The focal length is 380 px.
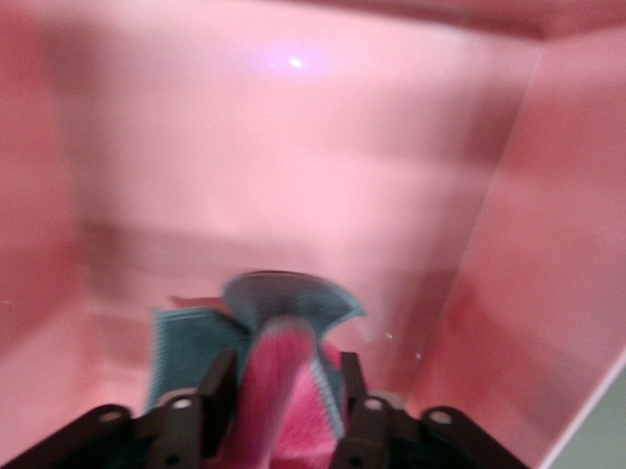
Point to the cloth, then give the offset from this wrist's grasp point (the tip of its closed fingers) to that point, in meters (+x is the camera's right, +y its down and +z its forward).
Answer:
[284, 365], offset (-0.001, -0.009, -0.017)

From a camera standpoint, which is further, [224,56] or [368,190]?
[368,190]

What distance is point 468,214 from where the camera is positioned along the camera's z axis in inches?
8.03

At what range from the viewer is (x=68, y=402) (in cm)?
22.7

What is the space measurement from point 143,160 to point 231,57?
6.7cm

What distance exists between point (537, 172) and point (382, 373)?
0.538 feet

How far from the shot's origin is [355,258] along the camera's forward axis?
0.216 m

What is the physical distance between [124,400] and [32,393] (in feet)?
0.277

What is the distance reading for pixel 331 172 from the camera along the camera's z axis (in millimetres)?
192

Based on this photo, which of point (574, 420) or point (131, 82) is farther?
point (131, 82)

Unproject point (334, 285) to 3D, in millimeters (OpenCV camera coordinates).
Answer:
(11, 30, 225)

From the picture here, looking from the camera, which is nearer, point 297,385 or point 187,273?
point 297,385

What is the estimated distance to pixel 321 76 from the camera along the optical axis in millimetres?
170

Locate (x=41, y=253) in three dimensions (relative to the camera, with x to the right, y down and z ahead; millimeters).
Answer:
(-135, 9, 185)

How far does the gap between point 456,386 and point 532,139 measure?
5.50 inches

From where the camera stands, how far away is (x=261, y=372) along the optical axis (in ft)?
0.470

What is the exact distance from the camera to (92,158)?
186 millimetres

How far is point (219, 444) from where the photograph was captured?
130 mm
